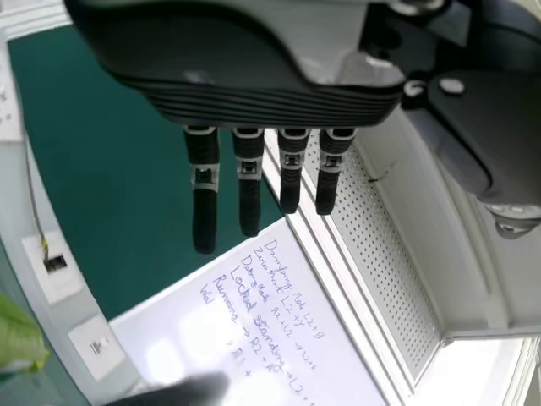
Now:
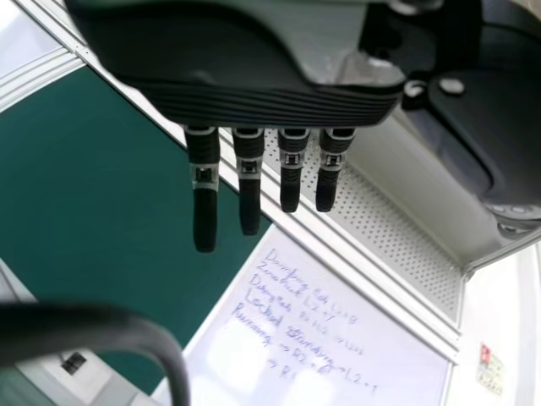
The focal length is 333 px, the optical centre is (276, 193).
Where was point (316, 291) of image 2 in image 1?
[297, 294]
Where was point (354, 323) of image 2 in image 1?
[319, 338]
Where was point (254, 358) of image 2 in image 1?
[215, 329]
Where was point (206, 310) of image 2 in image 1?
[190, 269]
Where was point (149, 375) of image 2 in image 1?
[117, 301]
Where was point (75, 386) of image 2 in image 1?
[46, 285]
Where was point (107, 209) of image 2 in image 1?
[140, 144]
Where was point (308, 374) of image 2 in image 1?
[256, 365]
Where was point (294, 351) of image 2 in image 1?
[253, 339]
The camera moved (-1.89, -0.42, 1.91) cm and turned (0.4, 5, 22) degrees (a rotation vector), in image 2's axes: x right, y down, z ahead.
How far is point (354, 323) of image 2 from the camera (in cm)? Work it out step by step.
Same point in image 1: (319, 338)
Lens distortion: too large to triangulate
Estimated depth ≈ 67.9 cm
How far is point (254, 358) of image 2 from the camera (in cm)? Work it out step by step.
Same point in image 1: (215, 329)
Lens distortion: too large to triangulate
Estimated depth ≈ 53.0 cm
